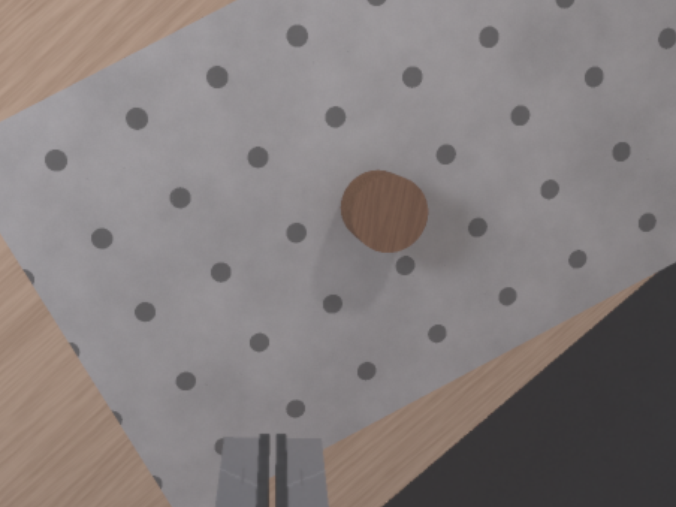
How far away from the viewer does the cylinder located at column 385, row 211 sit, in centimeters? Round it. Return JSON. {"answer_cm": 41}
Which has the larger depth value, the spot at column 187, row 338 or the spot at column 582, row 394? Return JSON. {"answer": "spot at column 582, row 394"}
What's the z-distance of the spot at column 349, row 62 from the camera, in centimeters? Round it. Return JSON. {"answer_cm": 41}
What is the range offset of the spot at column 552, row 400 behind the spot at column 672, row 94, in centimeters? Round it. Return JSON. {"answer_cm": 81}
